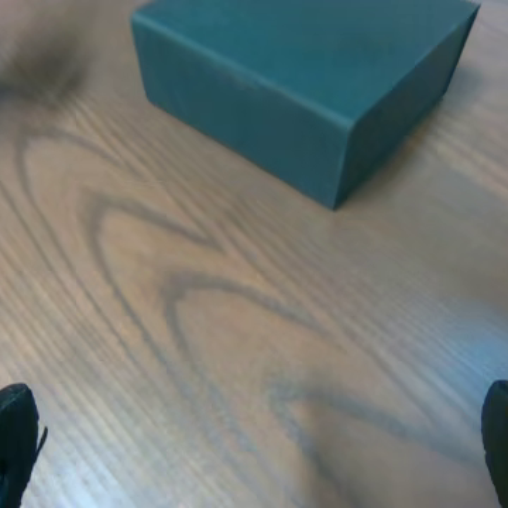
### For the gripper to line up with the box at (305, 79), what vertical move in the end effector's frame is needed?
5.0 cm up

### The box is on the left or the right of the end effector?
right

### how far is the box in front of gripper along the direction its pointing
~24.3 cm

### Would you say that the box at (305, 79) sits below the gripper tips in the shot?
no

